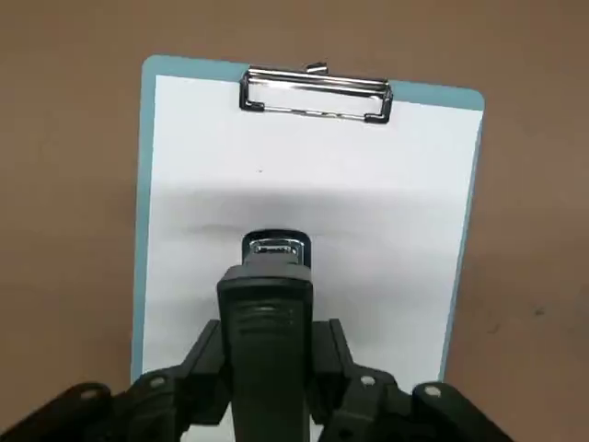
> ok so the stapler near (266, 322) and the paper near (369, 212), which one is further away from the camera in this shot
The paper
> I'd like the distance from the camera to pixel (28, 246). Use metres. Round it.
0.23 m
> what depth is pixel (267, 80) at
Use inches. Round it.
9 in
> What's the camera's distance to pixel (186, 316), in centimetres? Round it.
24 cm
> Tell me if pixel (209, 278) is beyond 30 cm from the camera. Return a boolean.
False
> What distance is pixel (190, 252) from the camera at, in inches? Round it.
9 in
